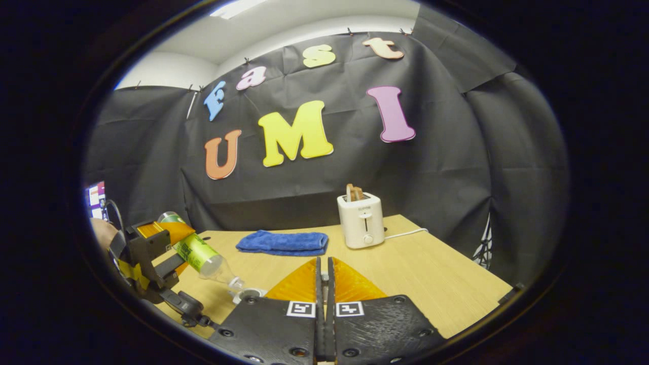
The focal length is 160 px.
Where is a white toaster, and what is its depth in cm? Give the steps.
Position in the image: (361, 212)
Endpoints: (340, 223), (382, 216)
Size in pixels = √((382 - 340)² + (223 - 216)²) = 43 px
Real size ≈ 12.4 cm
Depth = focal length · real size / size in pixels = 160 · 12.4 / 43 = 46.1 cm
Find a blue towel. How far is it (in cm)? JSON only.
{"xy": [276, 244], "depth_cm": 49.5}
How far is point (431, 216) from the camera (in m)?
0.609
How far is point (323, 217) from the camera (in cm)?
70.5
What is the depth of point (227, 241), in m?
0.616
